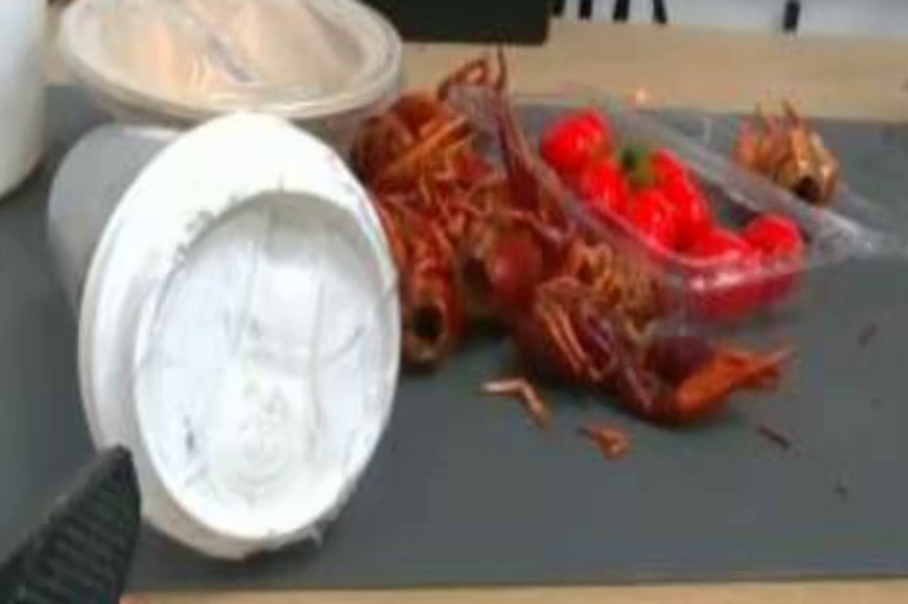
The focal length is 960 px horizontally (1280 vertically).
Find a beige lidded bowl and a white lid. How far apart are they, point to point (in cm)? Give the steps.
Beige lidded bowl: at (222, 42), depth ≈ 47.2 cm
White lid: at (233, 325), depth ≈ 27.3 cm
Difference in the image plane ≈ 12.2 cm
Depth difference = 47.2 − 27.3 = 19.9 cm
Distance = √(difference in the image plane² + depth difference²) = √(12.2² + 19.9²) = 23.3 cm
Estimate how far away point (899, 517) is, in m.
0.318
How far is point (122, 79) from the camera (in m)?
0.388
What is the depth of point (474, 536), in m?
0.299
